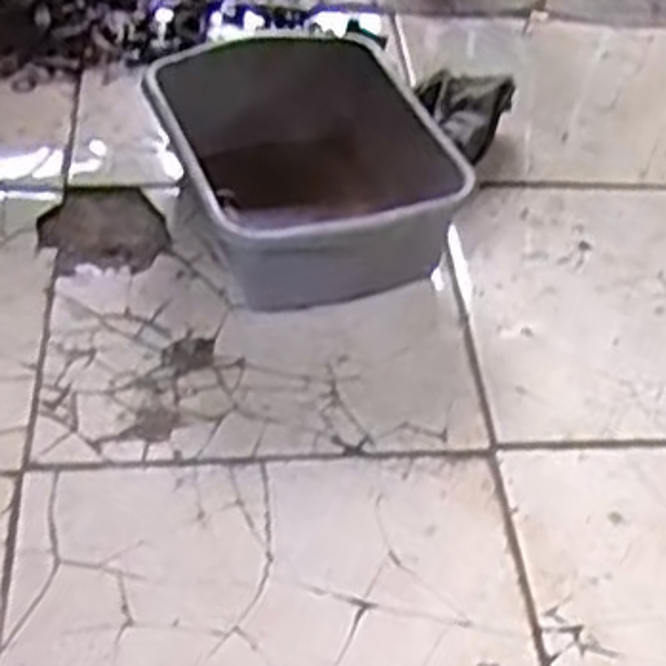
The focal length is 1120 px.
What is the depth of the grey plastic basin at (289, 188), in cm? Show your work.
Opposite edges: (265, 32), (379, 292)
True size ~ 29.9 cm
Size in pixels = sqrt((379 - 265)**2 + (292 - 32)**2) = 284 px
Depth = focal length * true size / size in pixels = 1120 * 29.9 / 284 = 117.9 cm
